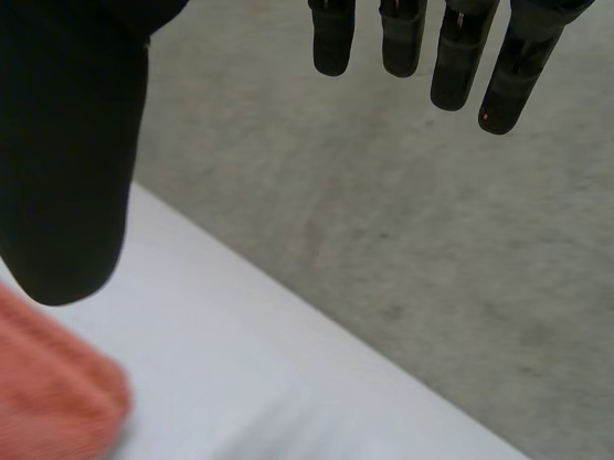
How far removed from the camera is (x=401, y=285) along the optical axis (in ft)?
2.256

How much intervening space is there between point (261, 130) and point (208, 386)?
47.9 cm

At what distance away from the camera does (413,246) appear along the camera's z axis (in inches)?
26.66

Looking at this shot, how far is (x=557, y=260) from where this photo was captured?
1.968 ft

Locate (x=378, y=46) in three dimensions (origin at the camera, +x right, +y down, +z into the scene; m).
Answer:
(0.113, -0.291, 0.684)

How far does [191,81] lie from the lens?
82.4 centimetres

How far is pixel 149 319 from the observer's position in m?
0.474

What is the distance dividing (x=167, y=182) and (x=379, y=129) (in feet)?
1.404

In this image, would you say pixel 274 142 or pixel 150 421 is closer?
pixel 150 421

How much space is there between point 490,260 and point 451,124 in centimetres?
21.2

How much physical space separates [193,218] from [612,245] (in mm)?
681

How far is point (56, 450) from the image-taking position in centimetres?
25.4

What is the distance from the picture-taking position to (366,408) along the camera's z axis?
52.5 cm

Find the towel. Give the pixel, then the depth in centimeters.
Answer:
(21, 409), 26.9 centimeters

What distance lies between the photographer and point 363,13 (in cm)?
69.1

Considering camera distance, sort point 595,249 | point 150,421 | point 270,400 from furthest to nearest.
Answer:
point 595,249 → point 270,400 → point 150,421

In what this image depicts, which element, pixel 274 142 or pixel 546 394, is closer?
pixel 546 394

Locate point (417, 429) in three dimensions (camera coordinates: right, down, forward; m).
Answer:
(0.139, 0.251, 0.543)
